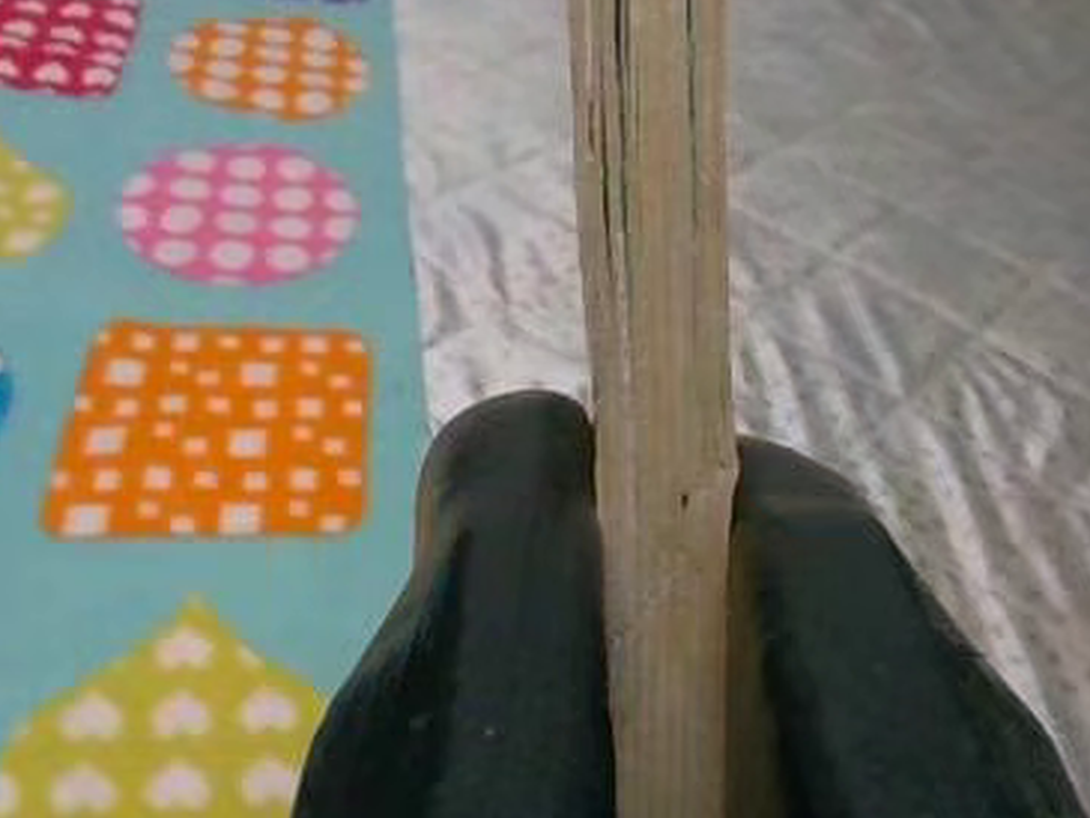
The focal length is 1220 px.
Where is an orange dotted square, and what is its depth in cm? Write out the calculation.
Position in the image: (210, 431)
Opposite edges: (64, 429), (365, 441)
Apparent size = √((365 − 64)² + (441 − 429)²) = 301 px
Real size ≈ 13.1 cm
Distance = focal length × real size / apparent size = 1220 × 13.1 / 301 = 53.1 cm
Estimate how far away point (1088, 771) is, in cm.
48.7
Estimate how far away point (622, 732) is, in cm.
7.3
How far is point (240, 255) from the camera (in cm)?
64.3
